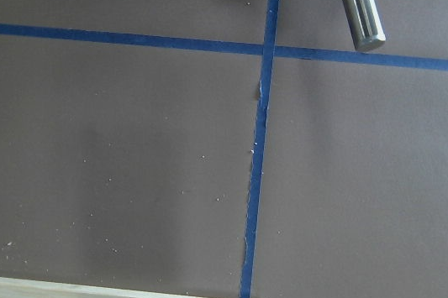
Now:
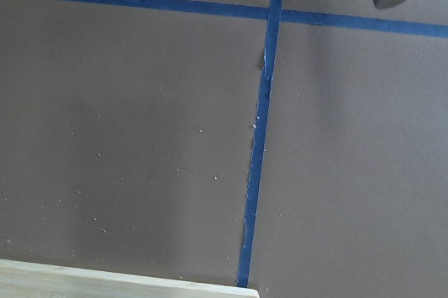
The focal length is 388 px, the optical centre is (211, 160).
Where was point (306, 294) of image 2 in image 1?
out of view
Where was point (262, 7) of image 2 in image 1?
[257, 44]
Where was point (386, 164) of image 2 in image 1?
[374, 184]
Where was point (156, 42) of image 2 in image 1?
[162, 76]
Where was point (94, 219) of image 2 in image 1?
[106, 240]
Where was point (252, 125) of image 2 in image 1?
[250, 150]
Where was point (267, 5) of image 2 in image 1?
[262, 42]
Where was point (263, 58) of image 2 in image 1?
[259, 89]
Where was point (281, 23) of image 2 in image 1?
[275, 58]
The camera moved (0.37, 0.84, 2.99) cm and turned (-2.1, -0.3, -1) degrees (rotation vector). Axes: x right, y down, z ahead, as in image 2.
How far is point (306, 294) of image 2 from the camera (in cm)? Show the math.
Match in image 1: out of view, so can't triangulate
Depth by eye ~ 34.9 cm
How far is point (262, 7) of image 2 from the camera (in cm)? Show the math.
Match in image 1: (257, 44)
Lens distortion: small
Without the rotation = (257, 44) rotated by (2.1, 0.3, 1) degrees = (262, 29)
Disparity in y = 29 - 7 = 22 px
Pixels from centre = 29 - 160 = -131 px
Depth = (focal length * move down - pixels from centre * move ahead) / disparity = (388 * 0.84 - (-131) * 2.99) / 22 = (325.92 - (-391.69)) / 22 = 717.61 / 22 = 32.6 cm
